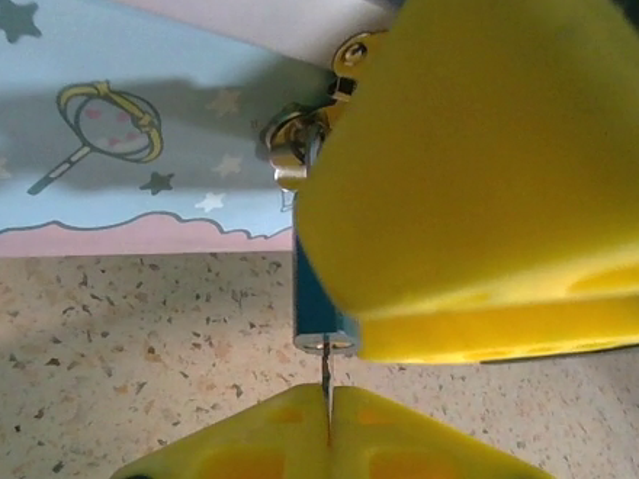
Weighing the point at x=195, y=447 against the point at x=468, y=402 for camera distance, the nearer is the point at x=195, y=447.
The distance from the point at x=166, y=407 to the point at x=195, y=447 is 6.8 centimeters.
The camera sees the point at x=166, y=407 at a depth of 13.6 centimeters.
